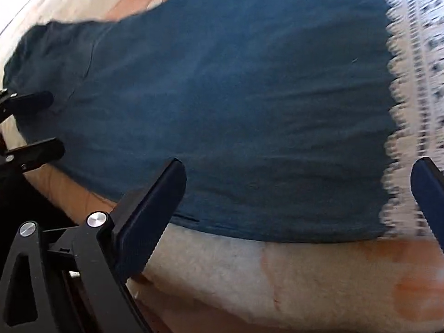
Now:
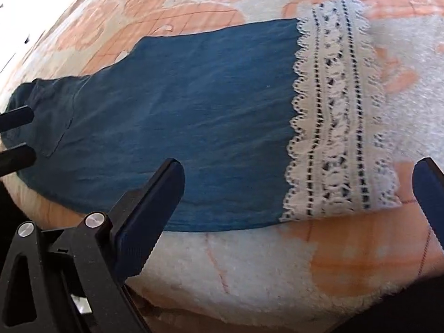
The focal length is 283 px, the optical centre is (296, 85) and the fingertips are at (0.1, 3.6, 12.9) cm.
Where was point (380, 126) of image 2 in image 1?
out of view
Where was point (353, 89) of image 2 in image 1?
out of view
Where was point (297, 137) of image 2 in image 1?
[398, 132]
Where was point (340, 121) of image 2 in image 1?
out of view
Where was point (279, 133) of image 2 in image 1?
[376, 123]
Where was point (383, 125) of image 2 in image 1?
out of view
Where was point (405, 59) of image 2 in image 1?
out of view
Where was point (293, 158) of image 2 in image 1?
[394, 159]
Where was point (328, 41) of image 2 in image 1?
[427, 20]
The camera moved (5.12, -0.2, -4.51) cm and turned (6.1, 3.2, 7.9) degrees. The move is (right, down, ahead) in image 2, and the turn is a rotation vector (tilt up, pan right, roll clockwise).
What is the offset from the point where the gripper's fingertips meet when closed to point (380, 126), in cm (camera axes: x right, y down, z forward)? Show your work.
In image 1: out of view, so can't triangulate
Depth ≈ 17.0 cm
Right of the camera ≈ 5.3 cm
Down from the camera ≈ 2.5 cm
Offset = (right, down, depth) - fingertips = (5.3, 2.5, 17.0) - (0.1, 3.6, 12.9) = (5.2, -1.1, 4.1) cm
Between the fingers? no
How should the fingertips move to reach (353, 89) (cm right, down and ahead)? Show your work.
In image 1: out of view, so can't triangulate
Depth ≈ 19.7 cm
Right of the camera = (x - centre x) × depth / focal length = (353 - 296) × 19.7 / 283 = 4.0 cm
Down from the camera = (y - centre y) × depth / focal length = (89 - 85) × 19.7 / 283 = 0.3 cm
Offset = (right, down, depth) - fingertips = (4.0, 0.3, 19.7) - (0.1, 3.6, 12.9) = (3.9, -3.3, 6.8) cm
Between the fingers? no
